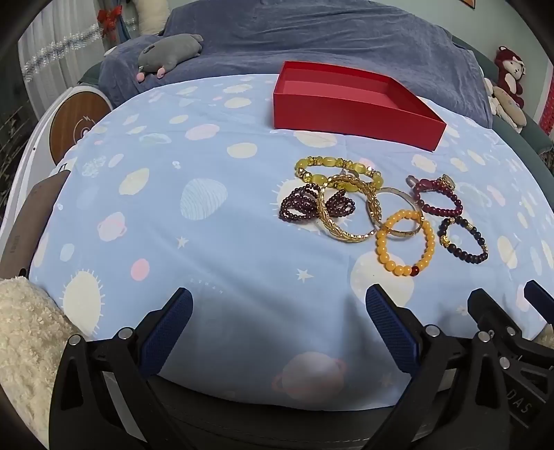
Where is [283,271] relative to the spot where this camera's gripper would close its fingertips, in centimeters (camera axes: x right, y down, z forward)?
(0.4, -0.3, 1.0)

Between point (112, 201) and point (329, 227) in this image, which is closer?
point (329, 227)

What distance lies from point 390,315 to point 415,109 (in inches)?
14.29

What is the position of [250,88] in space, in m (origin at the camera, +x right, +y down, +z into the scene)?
(-0.055, -0.275, 0.364)

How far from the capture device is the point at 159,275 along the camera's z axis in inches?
5.42

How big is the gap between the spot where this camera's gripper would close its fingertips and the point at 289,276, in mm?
12

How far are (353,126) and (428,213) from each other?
0.140 meters

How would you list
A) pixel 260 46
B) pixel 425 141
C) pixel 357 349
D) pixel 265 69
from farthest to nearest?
pixel 260 46 → pixel 265 69 → pixel 425 141 → pixel 357 349

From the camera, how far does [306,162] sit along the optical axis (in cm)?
20.6

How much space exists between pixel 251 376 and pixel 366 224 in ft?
0.460

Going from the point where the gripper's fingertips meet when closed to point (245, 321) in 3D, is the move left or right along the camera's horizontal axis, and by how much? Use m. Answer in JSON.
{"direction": "left", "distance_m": 0.019}

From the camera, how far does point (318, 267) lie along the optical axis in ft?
0.468

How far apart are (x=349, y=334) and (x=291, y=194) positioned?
119mm

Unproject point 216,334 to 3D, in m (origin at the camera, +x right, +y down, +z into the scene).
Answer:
(-0.037, 0.068, 0.115)

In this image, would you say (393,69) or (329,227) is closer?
(329,227)

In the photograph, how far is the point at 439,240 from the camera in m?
0.152

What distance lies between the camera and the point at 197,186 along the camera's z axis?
0.626 ft

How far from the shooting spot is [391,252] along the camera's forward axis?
14.8 centimetres

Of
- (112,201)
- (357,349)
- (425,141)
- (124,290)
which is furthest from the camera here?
(425,141)

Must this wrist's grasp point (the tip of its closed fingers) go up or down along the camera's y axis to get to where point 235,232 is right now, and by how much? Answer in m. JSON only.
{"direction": "up", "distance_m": 0.029}

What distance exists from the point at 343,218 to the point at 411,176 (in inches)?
4.40

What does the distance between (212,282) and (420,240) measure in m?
0.169

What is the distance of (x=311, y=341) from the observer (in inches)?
4.44

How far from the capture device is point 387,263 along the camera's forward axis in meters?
0.140

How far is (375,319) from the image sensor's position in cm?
9.7

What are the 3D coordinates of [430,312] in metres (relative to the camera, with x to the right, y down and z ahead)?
(0.111, 0.064, 0.116)

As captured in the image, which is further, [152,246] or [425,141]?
[425,141]
